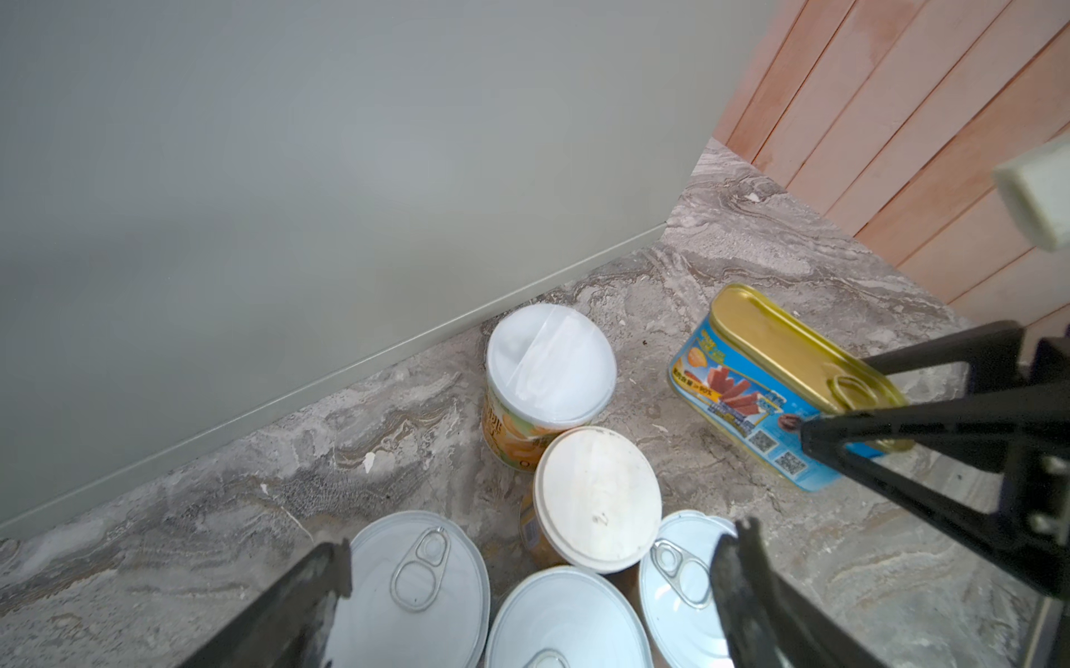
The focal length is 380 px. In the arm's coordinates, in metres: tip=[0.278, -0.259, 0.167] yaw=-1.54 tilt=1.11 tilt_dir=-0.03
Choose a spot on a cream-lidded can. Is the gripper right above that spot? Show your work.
Cream-lidded can: at (551, 363)
Spot straight below the gripper: (494, 598)
Offset right in the image ≈ 0.026 m
Offset up in the image ≈ 0.103 m
Image right, in the arm's axes = (cos(yaw), sin(yaw)) = (cos(-1.54), sin(-1.54)) = (0.031, -1.000)
Image up, in the arm's axes = (-sin(yaw), cos(yaw)) = (1.000, 0.031)
Move = offset right * image right + offset up * image up = 0.026 * (0.031, -1.000) + 0.103 * (1.000, 0.031) = (0.104, -0.023) m
Goal = tip + move = (0.278, -0.259) + (0.104, -0.023) = (0.382, -0.282) m
Length of the move = sqrt(0.104^2 + (-0.023)^2) = 0.107 m
Lined up (within 0.02 m)? 0.107 >= 0.02, so no
